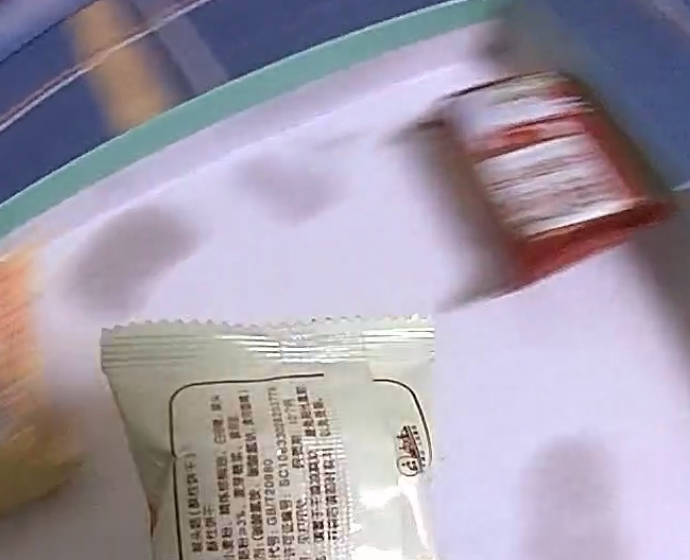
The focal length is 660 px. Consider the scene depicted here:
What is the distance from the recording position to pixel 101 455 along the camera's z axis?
0.202 m

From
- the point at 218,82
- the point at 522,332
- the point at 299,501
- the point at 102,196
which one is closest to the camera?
the point at 299,501

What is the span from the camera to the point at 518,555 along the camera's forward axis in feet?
0.538

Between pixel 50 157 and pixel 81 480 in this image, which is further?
pixel 50 157

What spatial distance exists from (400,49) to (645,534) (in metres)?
0.190

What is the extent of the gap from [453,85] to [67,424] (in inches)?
7.61

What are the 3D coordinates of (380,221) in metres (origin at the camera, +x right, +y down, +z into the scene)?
(0.012, -0.020, 0.224)

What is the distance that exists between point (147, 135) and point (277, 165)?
5.1 centimetres

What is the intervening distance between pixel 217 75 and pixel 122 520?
195mm

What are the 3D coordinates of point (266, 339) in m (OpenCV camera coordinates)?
(-0.014, 0.011, 0.115)

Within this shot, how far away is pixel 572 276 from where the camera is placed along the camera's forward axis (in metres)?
0.201

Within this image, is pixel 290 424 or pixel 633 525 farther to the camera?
pixel 633 525

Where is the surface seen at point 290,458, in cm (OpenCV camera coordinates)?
(-0.9, 2.9, 10.3)

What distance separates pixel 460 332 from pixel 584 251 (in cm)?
4.6

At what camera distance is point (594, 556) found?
6.29 inches

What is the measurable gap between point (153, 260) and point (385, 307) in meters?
0.090

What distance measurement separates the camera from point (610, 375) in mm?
183

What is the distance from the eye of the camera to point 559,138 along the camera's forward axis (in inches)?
7.75

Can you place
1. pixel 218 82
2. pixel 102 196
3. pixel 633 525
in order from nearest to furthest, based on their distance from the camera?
pixel 633 525 < pixel 102 196 < pixel 218 82

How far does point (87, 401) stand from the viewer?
213 millimetres

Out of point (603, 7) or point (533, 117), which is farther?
point (603, 7)

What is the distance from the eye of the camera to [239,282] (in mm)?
224

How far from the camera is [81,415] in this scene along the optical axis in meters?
0.211
